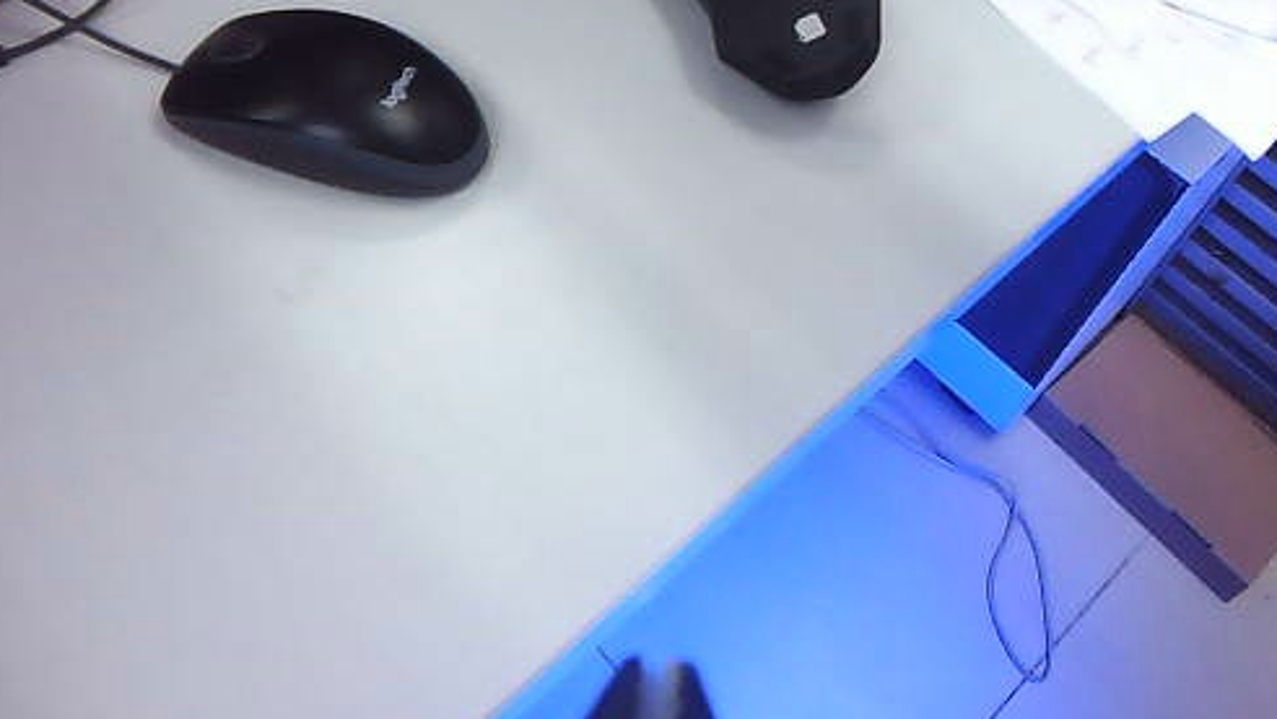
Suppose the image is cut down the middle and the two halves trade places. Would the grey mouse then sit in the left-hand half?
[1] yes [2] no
2
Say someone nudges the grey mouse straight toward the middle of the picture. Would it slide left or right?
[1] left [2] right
2
